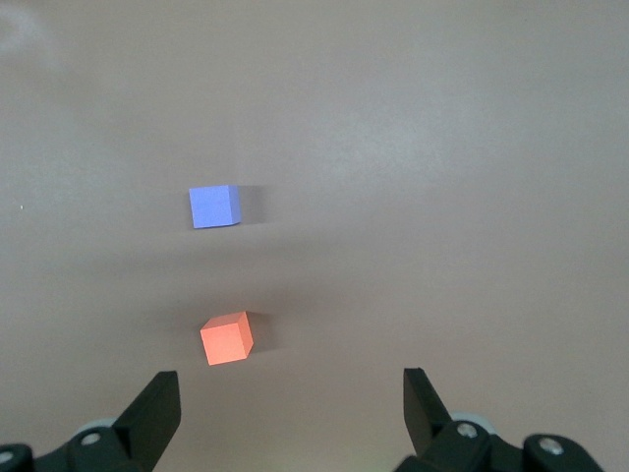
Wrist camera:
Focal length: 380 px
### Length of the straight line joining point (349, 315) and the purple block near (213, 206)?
Approximately 28.6 centimeters.

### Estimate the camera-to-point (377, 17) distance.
Roughly 58.0 centimeters from the viewpoint.

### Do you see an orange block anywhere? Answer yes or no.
yes

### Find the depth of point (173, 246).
Its depth is about 64.0 centimeters.

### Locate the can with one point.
The camera can't see the can from here.

